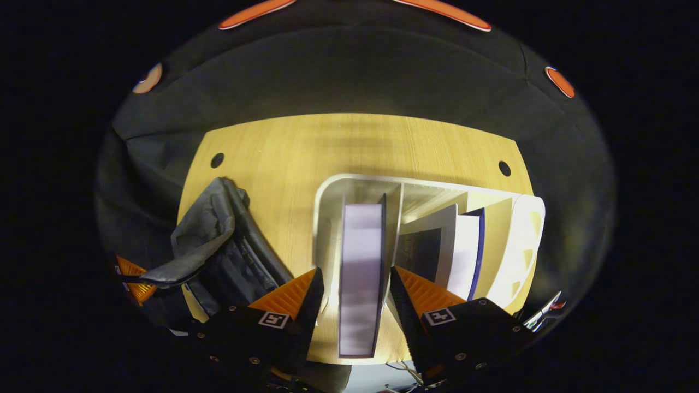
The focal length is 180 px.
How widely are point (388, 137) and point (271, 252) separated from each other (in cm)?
38.9

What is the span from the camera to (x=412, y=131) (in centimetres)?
38.3

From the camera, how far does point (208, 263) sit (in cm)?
27.4

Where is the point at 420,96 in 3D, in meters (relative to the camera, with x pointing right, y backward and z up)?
(0.149, -0.292, 0.255)

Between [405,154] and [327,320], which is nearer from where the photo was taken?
[327,320]

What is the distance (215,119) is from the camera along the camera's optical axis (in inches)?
14.06

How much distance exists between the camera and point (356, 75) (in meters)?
0.249

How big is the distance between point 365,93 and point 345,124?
11.1 centimetres

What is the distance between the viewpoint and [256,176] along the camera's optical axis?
376mm

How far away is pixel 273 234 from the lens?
33.3cm

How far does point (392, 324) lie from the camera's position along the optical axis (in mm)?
261

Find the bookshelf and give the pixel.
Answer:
(327, 219)

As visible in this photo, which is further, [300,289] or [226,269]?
[226,269]

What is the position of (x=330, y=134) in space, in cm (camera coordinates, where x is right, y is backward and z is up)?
(-5.0, -39.6, 18.6)

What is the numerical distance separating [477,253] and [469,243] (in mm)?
12

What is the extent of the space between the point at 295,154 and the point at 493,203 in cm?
40.7

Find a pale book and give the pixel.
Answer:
[360, 272]

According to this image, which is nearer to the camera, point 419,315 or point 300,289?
point 419,315

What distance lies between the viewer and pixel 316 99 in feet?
1.130
